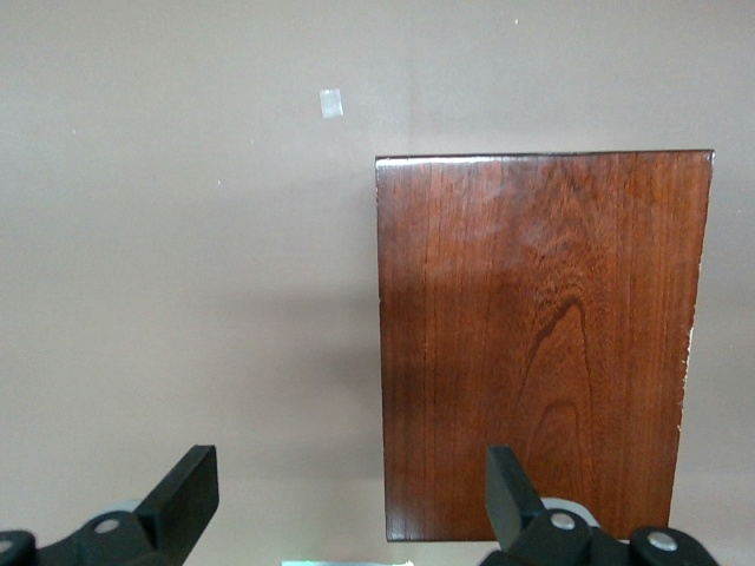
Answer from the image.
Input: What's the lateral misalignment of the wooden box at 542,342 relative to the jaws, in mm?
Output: For the wooden box at 542,342: 142mm right.
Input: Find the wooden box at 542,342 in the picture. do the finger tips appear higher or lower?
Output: In the picture, the finger tips appear lower than the wooden box at 542,342.
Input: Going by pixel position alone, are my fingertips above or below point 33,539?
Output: The fingertips appear above point 33,539 in the photo.
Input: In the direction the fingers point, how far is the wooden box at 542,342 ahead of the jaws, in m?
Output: 0.210m ahead.
